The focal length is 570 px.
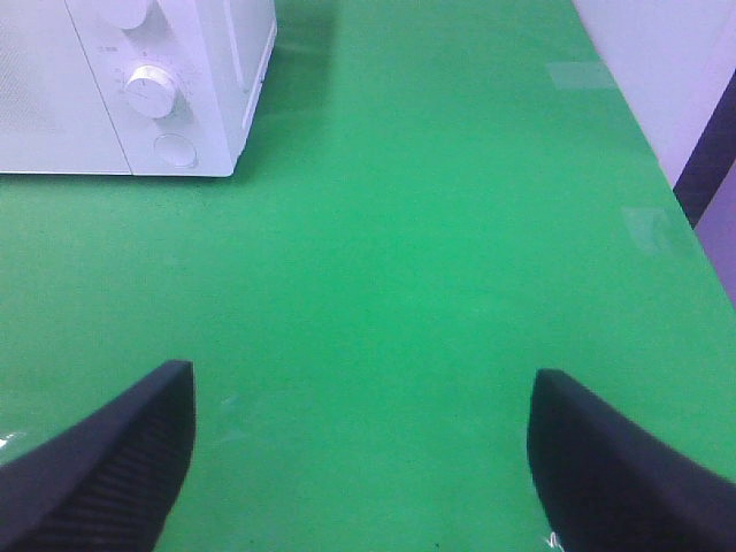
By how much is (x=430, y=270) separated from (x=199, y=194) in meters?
0.226

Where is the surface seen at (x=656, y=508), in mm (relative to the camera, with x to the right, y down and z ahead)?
(41, 36, 83)

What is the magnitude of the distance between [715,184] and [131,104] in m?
1.108

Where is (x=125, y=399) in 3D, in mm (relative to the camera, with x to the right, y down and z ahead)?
(-38, 22, 90)

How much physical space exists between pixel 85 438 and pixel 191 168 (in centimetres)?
47.1

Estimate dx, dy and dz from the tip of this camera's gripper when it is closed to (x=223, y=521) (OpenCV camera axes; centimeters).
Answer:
(-8.4, 12.4, 21.6)

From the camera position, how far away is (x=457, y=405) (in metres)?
0.384

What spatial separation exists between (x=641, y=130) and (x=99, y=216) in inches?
20.67

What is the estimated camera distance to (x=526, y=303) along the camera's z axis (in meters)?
0.440

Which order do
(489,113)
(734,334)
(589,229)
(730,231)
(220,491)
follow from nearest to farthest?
(220,491) < (734,334) < (589,229) < (489,113) < (730,231)

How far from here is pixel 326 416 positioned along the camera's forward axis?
37.9cm

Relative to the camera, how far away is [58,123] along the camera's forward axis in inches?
19.45

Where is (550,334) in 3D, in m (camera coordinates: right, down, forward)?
(0.133, 0.058, 0.422)

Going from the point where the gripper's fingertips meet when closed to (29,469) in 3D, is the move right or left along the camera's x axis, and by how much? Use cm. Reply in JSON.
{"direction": "left", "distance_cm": 4.2}

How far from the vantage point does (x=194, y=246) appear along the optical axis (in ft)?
1.591

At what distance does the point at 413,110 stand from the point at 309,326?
0.961 ft

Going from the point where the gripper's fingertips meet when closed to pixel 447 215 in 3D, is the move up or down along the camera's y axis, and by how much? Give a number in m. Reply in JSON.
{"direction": "up", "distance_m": 0.066}

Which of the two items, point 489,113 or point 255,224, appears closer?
point 255,224

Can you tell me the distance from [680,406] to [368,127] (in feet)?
1.237

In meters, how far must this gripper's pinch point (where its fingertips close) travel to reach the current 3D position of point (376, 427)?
0.266

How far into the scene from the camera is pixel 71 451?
77 mm

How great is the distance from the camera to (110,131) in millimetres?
497

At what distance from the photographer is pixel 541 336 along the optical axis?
0.420 metres

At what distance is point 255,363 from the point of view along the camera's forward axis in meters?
0.406

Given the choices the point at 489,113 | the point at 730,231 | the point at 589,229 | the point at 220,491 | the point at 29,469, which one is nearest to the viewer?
the point at 29,469

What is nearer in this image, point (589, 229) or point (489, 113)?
point (589, 229)

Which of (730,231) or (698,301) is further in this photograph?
(730,231)
